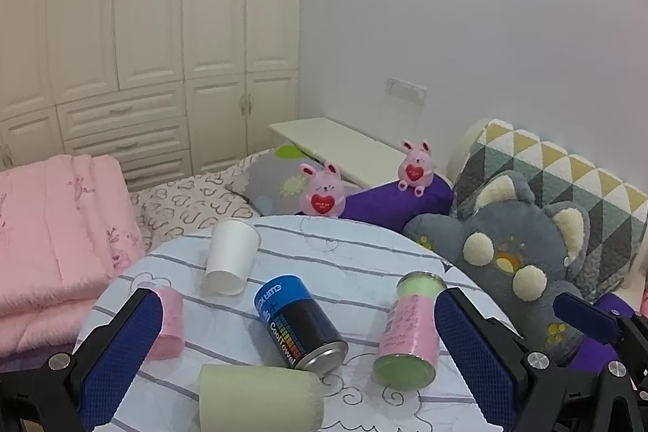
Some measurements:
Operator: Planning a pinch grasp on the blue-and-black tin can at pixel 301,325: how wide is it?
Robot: 62 mm
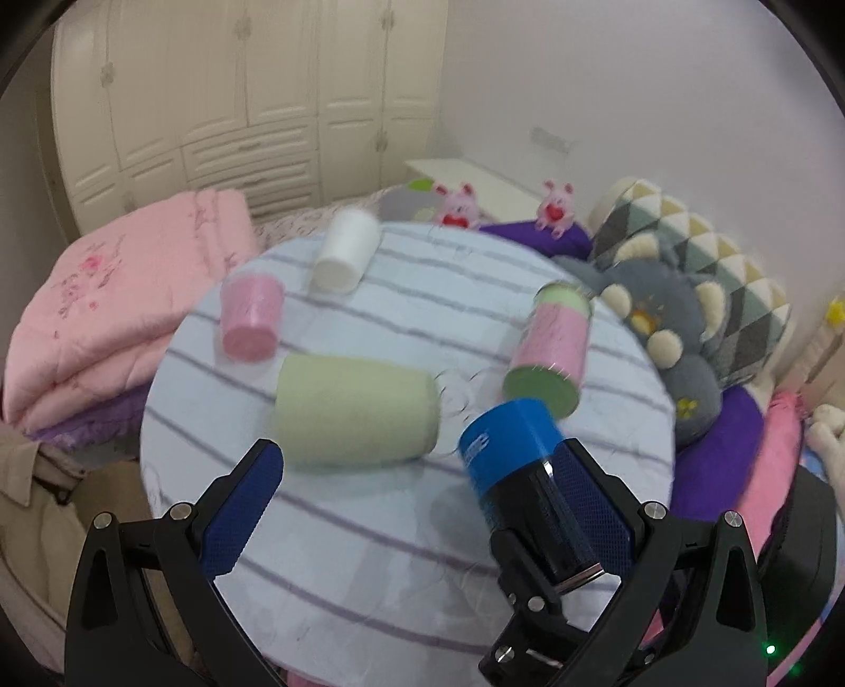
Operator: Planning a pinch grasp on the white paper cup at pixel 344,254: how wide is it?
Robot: 58 mm
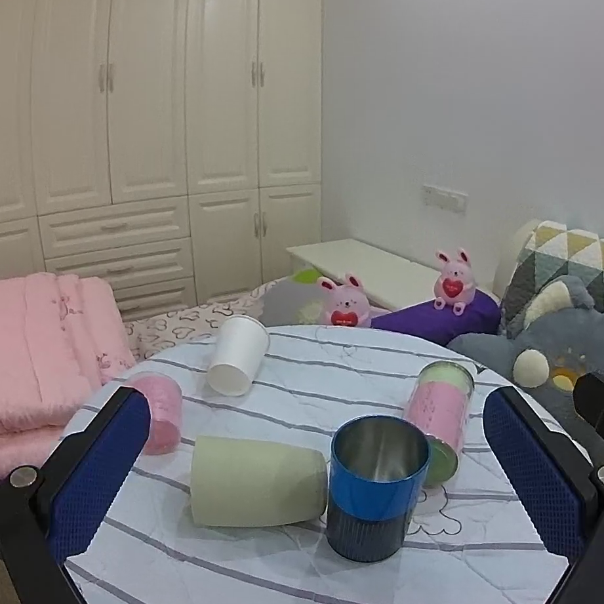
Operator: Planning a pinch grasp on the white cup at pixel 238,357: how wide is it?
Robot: 59 mm
